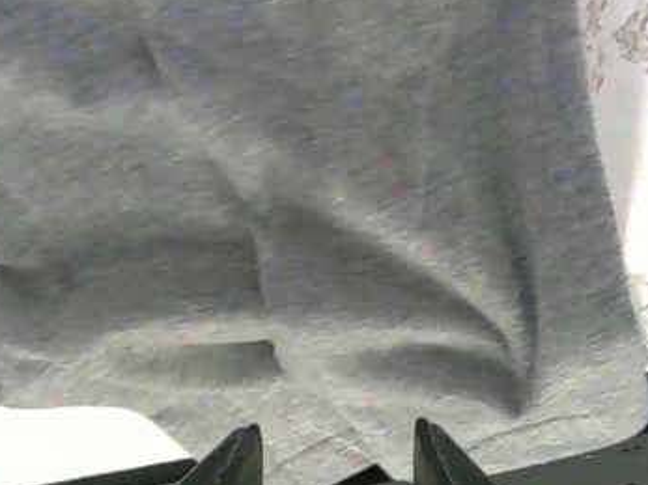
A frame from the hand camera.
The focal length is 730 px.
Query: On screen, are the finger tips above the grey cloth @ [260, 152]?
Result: no
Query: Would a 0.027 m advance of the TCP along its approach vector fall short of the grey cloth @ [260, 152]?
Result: yes
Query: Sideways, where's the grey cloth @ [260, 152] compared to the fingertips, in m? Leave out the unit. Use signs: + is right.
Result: -0.018
